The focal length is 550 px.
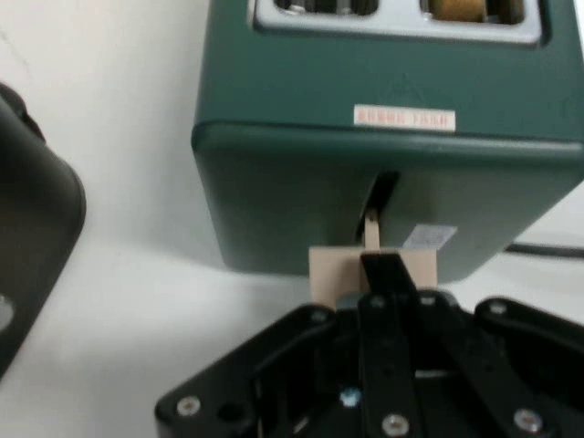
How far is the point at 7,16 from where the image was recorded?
0.368 m

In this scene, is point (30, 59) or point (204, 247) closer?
point (204, 247)

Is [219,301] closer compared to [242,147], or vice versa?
[242,147]

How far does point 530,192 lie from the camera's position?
0.181 meters

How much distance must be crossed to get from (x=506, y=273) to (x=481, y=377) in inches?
8.40

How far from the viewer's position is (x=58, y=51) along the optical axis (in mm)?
358

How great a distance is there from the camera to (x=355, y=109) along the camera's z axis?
0.545ft

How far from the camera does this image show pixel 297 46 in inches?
6.87

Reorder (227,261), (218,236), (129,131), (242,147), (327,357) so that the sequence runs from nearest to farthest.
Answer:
(327,357) → (242,147) → (218,236) → (227,261) → (129,131)

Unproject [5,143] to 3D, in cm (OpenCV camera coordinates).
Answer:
(-12.0, -3.1, 23.3)

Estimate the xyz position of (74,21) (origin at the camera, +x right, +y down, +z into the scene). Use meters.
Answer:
(-0.144, -0.130, 0.368)

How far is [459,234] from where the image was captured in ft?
0.725

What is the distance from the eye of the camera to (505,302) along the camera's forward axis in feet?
0.487

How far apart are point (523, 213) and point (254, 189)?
9.6cm

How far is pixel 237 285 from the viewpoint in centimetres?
29.8

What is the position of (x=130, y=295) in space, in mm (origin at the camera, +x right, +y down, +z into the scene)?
(-87, 41, 295)

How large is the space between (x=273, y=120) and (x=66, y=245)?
0.583 feet

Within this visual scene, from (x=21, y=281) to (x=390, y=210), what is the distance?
0.180 m

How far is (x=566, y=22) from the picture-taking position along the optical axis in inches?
7.21

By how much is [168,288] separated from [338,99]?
0.170 m

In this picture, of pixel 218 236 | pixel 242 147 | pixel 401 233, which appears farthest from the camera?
pixel 218 236

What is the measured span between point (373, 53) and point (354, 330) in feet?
0.285

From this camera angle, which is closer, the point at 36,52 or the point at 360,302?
the point at 360,302
